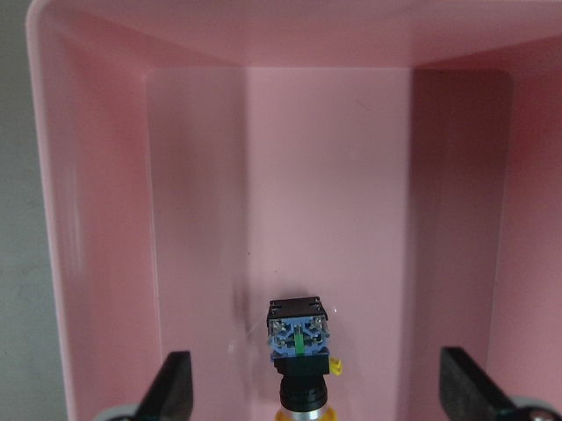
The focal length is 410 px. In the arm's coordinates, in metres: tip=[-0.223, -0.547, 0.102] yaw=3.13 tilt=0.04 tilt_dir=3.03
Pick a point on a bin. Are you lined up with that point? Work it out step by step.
Bin: pixel (96, 220)
Spot straight below the gripper: (296, 287)
Gap right in the image ≈ -0.092 m
Gap up in the image ≈ 0.054 m
Image right, in the arm's axes = (cos(yaw), sin(yaw)) = (cos(3.13), sin(3.13)) = (-1.000, 0.012)
Image up, in the arm's axes = (-sin(yaw), cos(yaw)) = (-0.012, -1.000)
Move = gap right × image right + gap up × image up = -0.092 × (-1.000, 0.012) + 0.054 × (-0.012, -1.000) = (0.091, -0.055) m
Goal = tip + move = (-0.223, -0.547) + (0.091, -0.055) = (-0.132, -0.602) m
Distance to move = √(0.091² + (-0.055)²) = 0.106 m
Lined up (within 0.02 m)? 0.106 ≥ 0.02, so no
